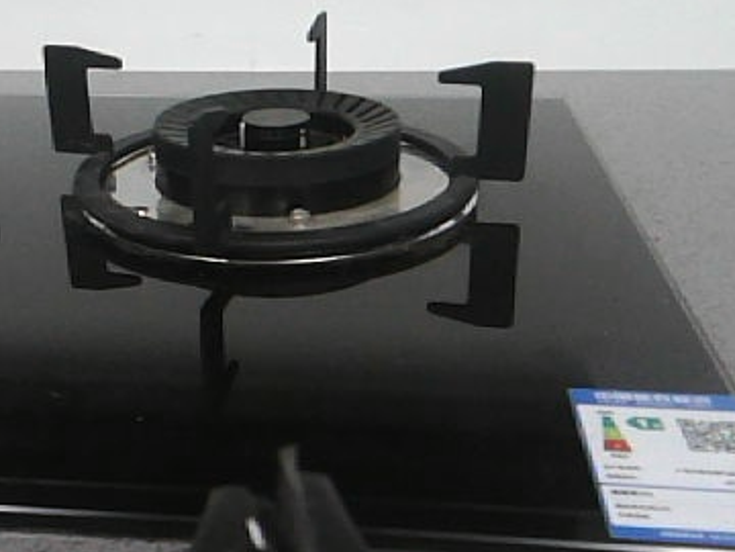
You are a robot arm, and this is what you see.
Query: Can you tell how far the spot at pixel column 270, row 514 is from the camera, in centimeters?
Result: 10.3
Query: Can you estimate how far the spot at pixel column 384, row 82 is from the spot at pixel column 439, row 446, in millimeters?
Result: 444
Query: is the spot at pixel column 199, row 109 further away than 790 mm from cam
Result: no
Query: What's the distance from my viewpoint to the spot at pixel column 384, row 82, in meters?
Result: 0.679
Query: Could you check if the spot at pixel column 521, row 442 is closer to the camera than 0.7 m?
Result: yes
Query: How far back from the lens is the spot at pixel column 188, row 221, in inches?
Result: 15.7
